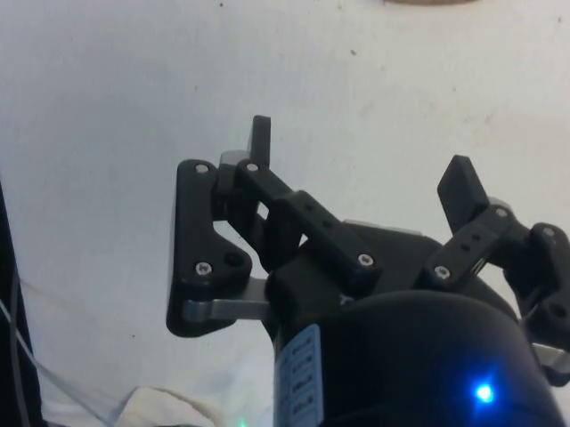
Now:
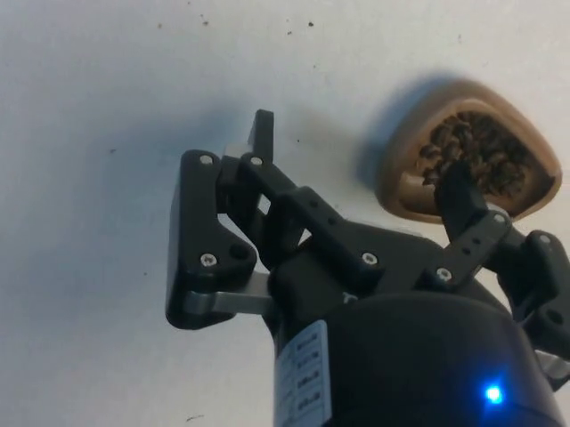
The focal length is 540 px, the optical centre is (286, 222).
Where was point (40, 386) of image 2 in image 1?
[124, 205]
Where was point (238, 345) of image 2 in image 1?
[276, 158]
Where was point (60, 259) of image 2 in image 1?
[133, 77]
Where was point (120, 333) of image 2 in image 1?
[183, 149]
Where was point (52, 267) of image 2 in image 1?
[128, 85]
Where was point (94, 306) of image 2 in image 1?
[162, 123]
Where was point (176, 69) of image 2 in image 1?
out of view
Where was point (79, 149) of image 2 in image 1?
out of view
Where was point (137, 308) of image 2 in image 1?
[194, 123]
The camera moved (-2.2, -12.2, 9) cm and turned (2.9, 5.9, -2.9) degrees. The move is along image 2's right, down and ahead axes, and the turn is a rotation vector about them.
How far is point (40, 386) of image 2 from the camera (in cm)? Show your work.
In image 1: (124, 205)
Lens distortion: small
Without the rotation = (124, 205) rotated by (-2.9, -5.9, 2.9) degrees = (62, 222)
Parallax in y = 222 - 386 = -164 px
Pixels from centre = 222 - 222 = 0 px
Depth = (focal length * move down - pixels from centre * move ahead) / parallax = (540 * (-12.2) - 0 * 9) / (-164) = (-6588 - 0) / (-164) = -6588 / (-164) = 40.2 cm
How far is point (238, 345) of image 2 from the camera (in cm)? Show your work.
In image 1: (276, 158)
Lens distortion: small
Without the rotation = (276, 158) rotated by (-2.9, -5.9, 2.9) degrees = (223, 183)
Parallax in y = 183 - 345 = -162 px
Pixels from centre = 183 - 222 = -39 px
Depth = (focal length * move down - pixels from centre * move ahead) / parallax = (540 * (-12.2) - (-39) * 9) / (-162) = (-6588 - (-351)) / (-162) = -6237 / (-162) = 38.5 cm
